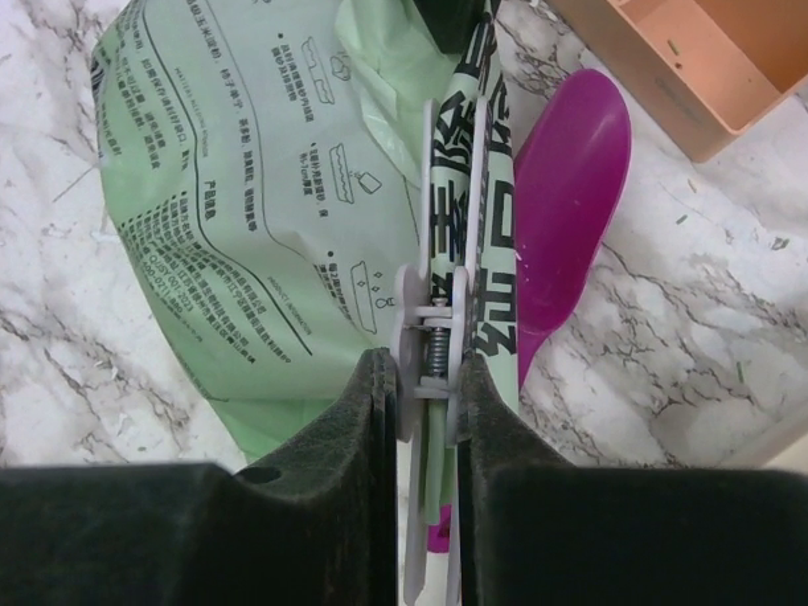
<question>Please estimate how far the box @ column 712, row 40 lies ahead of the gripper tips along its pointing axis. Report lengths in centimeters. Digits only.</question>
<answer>22.0</answer>
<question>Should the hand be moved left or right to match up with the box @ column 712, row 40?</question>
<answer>right</answer>
